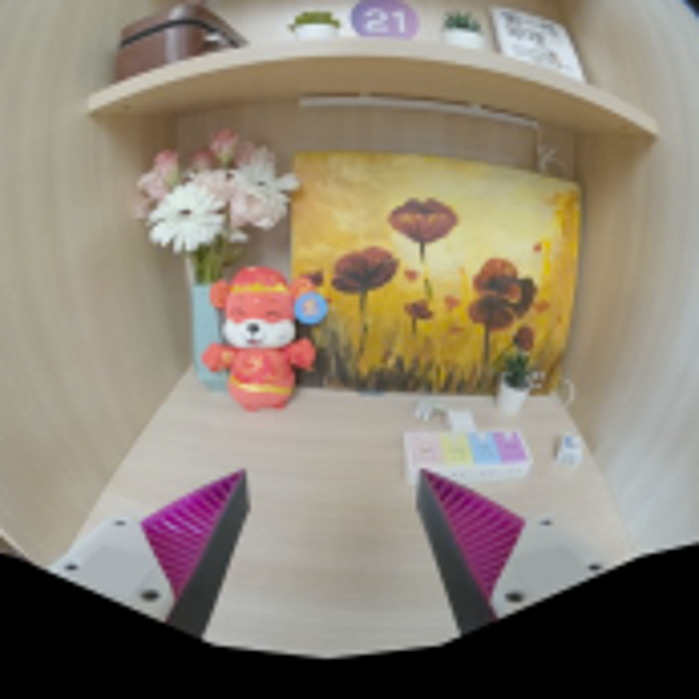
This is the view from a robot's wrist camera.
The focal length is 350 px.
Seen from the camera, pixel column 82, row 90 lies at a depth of 24.6 cm.
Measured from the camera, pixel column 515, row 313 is 55.2 cm away.
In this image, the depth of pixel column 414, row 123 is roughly 49.2 cm.
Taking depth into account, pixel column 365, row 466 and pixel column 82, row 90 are 65.0 cm apart.
